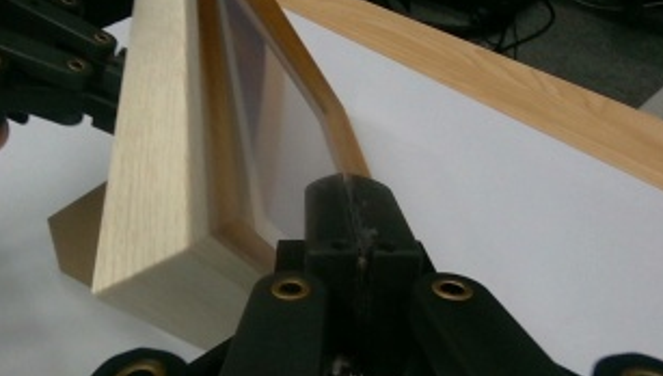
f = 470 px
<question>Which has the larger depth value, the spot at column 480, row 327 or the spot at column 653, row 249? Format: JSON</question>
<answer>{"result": "spot at column 653, row 249"}</answer>
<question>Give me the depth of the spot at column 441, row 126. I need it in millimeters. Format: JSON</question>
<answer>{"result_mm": 374}</answer>
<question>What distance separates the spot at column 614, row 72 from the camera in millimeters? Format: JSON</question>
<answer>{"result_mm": 1462}</answer>
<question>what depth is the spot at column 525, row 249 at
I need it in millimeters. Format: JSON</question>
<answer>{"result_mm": 292}</answer>
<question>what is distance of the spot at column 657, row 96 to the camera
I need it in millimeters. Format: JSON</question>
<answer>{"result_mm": 1332}</answer>
